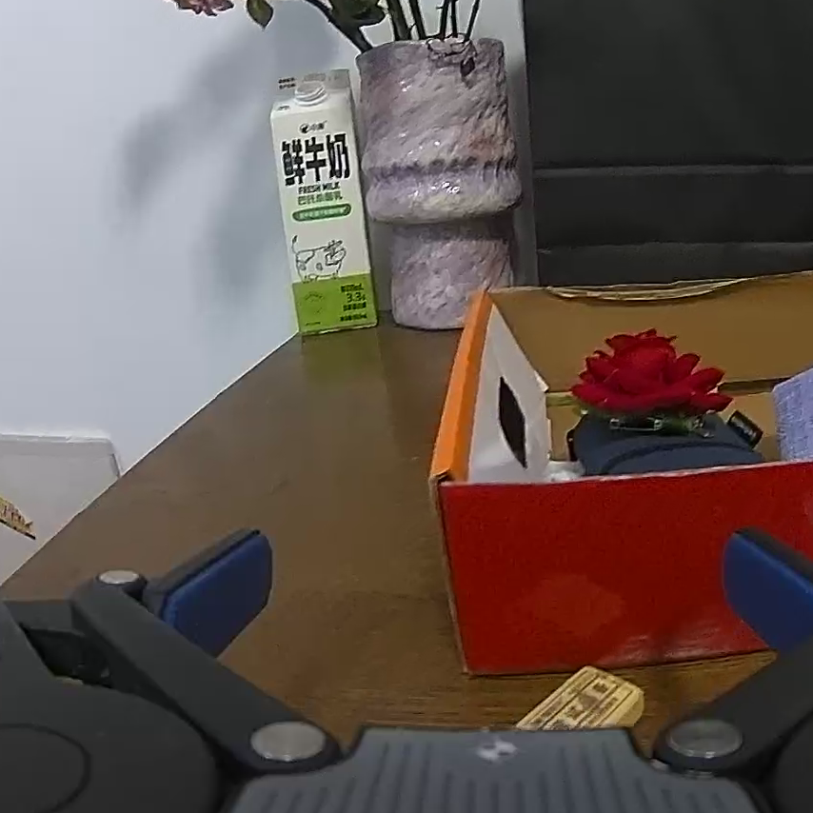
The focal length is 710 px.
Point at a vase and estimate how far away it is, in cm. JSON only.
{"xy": [438, 144], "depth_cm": 54.1}
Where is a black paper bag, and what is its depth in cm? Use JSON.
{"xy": [682, 58], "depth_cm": 51.3}
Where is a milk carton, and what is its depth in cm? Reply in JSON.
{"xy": [322, 212], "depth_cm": 59.9}
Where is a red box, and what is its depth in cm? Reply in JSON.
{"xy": [591, 569], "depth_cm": 18.8}
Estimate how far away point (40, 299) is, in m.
0.785
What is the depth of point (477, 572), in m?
0.190
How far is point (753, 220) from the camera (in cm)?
53.8
